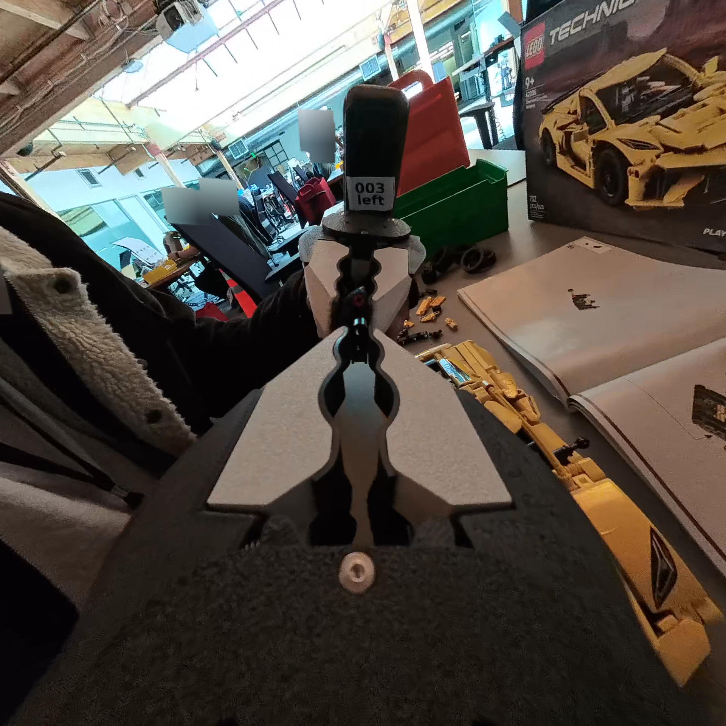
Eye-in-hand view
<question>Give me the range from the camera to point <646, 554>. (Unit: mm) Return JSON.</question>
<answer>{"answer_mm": 145}</answer>
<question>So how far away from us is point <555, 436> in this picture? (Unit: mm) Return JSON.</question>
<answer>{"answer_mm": 210}</answer>
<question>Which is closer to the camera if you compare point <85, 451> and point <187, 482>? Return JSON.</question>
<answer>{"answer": "point <187, 482>"}</answer>
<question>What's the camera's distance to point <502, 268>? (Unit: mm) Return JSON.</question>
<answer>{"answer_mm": 483}</answer>
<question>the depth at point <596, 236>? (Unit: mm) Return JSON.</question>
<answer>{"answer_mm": 438}</answer>
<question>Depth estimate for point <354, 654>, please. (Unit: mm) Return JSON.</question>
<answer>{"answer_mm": 41}</answer>
